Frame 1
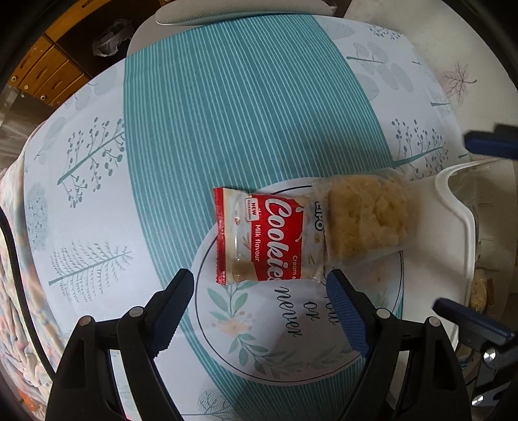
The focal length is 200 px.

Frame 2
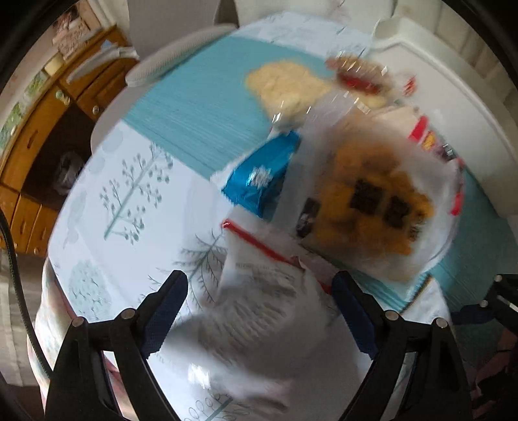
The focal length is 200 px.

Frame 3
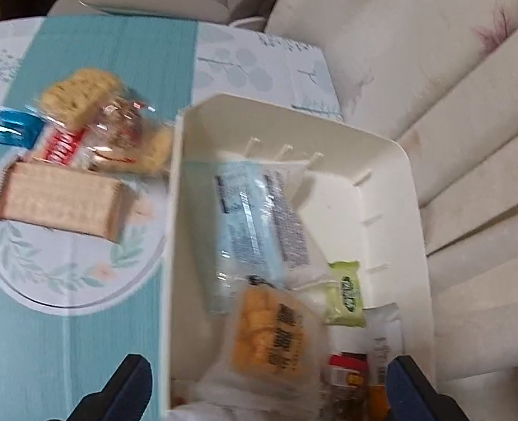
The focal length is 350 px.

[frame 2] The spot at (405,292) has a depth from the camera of 0.118 m.
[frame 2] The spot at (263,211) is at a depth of 0.128 m.
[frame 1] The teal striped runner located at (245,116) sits 0.141 m from the camera.
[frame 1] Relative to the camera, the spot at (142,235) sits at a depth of 0.138 m.
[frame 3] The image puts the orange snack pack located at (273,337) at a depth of 0.247 m.
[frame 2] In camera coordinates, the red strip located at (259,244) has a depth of 0.109 m.
